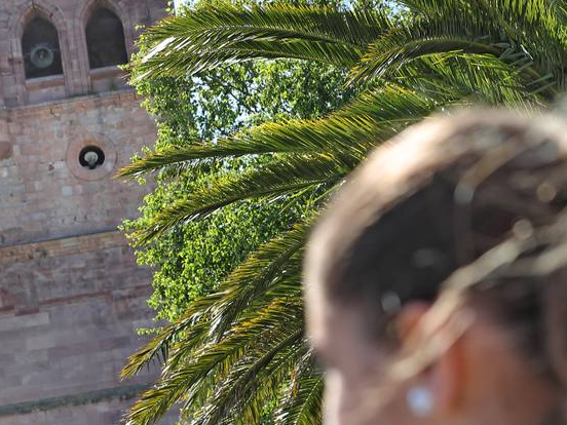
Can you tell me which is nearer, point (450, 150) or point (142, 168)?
point (450, 150)

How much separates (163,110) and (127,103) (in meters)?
10.4

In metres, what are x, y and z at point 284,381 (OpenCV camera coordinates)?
(0.00, 1.15, 11.78)

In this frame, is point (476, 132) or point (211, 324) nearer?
point (476, 132)

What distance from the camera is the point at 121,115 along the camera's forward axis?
33.4 metres

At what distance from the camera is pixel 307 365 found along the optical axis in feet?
37.4

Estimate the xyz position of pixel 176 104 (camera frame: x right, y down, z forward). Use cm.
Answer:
(-141, -143, 2300)

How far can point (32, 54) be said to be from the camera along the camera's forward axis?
3440 cm

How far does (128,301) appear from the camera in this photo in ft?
108

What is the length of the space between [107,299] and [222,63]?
2223 cm

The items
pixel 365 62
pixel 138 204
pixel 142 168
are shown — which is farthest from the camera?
pixel 138 204

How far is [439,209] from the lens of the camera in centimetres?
118

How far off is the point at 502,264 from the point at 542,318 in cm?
4

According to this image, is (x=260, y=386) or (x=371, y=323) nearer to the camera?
(x=371, y=323)

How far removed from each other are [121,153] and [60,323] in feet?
11.4

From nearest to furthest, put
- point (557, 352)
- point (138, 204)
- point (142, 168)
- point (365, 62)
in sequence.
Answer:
point (557, 352), point (365, 62), point (142, 168), point (138, 204)

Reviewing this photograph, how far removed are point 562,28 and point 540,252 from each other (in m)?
9.42

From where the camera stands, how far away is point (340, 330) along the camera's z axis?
1231mm

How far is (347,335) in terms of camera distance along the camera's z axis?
4.02ft

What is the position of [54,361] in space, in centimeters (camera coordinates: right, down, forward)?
(-430, 281, 3276)

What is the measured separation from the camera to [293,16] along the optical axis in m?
10.9

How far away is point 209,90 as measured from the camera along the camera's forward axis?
75.6 feet

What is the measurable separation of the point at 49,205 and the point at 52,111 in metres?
1.81
